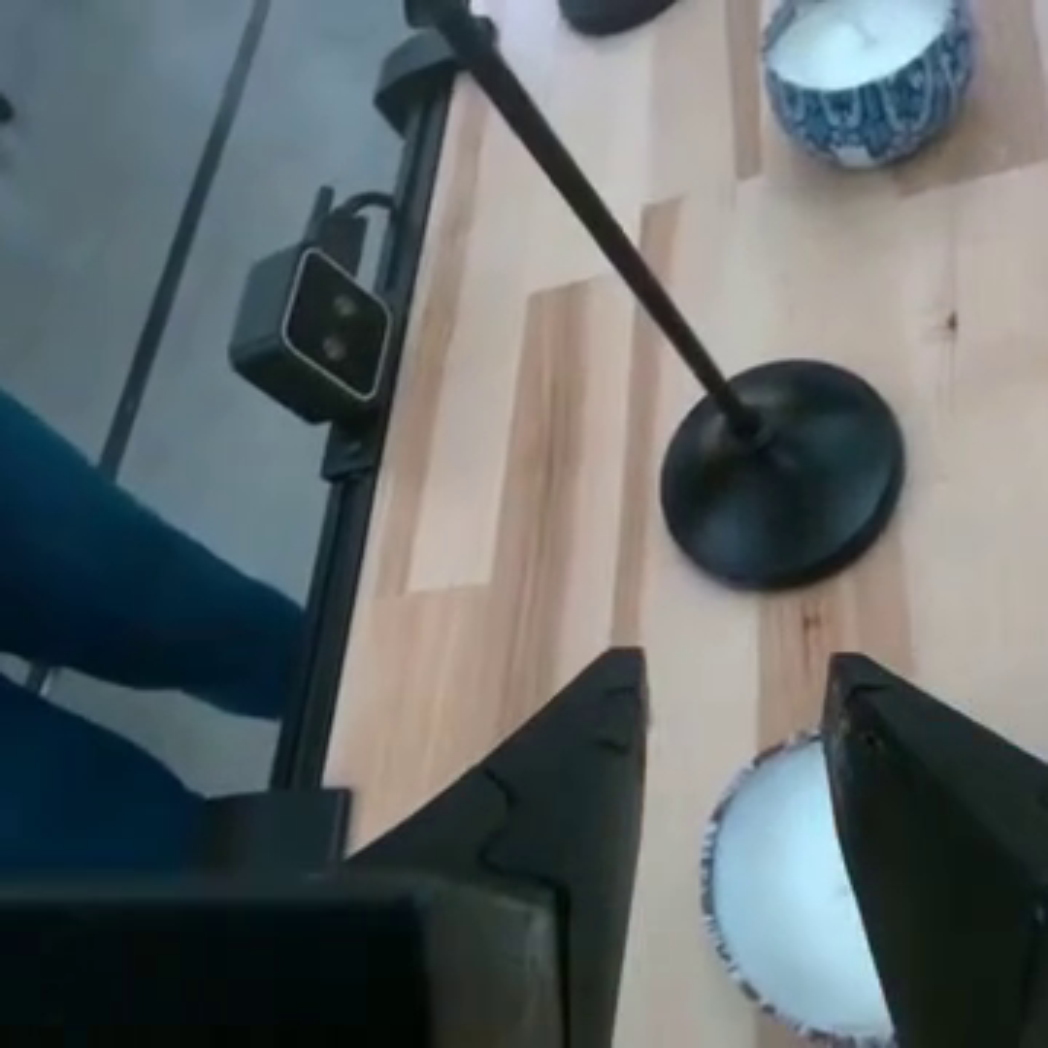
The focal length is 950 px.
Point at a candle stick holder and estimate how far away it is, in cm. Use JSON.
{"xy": [784, 455], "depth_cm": 25.4}
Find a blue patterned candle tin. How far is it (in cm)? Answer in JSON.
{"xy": [868, 59], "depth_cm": 27.3}
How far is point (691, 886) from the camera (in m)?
0.237
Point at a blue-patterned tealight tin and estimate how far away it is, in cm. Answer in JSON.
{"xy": [863, 126], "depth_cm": 27.7}
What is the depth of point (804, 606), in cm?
25.1
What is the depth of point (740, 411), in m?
0.239
